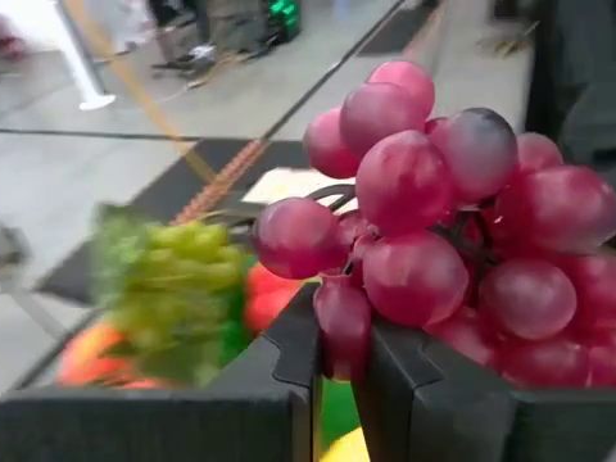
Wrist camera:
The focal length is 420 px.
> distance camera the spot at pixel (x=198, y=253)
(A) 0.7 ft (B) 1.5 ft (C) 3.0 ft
(A)
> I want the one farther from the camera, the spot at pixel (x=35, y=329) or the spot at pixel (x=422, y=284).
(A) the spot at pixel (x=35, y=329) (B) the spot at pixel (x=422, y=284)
(A)
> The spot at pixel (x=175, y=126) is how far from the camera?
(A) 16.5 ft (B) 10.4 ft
(B)
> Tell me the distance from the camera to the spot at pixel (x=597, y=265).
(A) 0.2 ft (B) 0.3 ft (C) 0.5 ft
(B)
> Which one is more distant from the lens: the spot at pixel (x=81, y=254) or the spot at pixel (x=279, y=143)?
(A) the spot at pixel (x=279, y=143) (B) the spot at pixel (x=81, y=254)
(A)
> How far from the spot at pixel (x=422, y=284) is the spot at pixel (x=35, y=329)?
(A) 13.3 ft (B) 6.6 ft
(B)
